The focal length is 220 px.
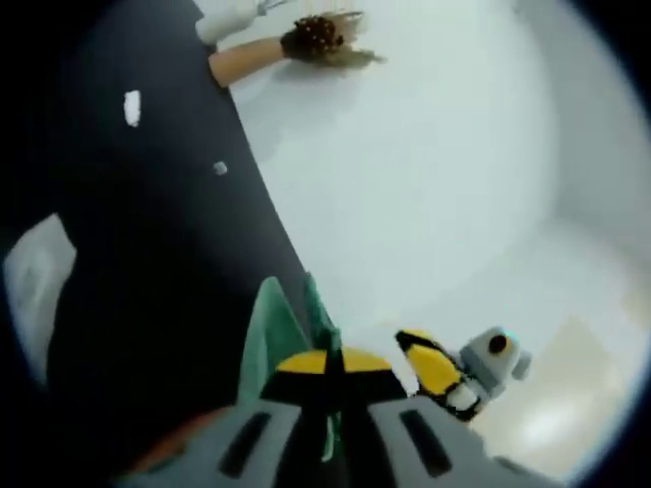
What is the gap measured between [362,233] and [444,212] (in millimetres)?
293

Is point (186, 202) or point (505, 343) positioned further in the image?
point (505, 343)

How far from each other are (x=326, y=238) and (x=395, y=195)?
0.234 metres

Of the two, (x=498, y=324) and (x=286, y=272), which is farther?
(x=498, y=324)

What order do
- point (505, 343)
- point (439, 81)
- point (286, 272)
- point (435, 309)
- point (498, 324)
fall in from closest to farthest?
point (505, 343) → point (286, 272) → point (439, 81) → point (498, 324) → point (435, 309)

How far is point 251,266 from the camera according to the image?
0.748 feet

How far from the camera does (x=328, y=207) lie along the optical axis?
1.857 feet

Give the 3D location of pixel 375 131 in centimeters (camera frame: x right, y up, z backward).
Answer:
(10.4, 30.1, -49.5)

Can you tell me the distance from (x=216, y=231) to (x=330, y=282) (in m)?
0.527

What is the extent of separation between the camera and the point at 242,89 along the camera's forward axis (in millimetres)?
382

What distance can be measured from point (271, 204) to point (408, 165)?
38.8 centimetres

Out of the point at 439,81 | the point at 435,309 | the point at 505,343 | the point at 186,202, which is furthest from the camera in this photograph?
the point at 435,309

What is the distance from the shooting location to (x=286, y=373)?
8.2 cm

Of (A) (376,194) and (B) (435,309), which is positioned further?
(B) (435,309)

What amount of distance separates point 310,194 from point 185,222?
436 millimetres

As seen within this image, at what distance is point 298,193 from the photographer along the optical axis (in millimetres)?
534

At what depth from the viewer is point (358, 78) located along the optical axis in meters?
0.422

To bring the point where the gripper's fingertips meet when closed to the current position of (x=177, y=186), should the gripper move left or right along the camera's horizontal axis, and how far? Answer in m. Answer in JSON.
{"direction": "left", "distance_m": 0.114}

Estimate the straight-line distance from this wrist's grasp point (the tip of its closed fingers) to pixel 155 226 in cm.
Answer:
12.3

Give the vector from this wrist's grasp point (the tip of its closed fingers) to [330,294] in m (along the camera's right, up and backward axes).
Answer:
(-0.017, -0.107, -0.571)

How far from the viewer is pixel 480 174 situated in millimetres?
607

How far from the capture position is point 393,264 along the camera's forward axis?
69.2cm

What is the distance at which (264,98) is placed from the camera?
40.7 cm

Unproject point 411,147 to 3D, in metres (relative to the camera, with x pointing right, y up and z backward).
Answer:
(0.212, 0.278, -0.529)

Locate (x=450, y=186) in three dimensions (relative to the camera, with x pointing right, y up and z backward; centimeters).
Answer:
(37.1, 19.6, -60.5)

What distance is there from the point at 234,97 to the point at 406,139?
1.537 ft

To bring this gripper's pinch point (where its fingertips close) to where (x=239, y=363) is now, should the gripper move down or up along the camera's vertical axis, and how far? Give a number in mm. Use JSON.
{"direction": "down", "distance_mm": 31}
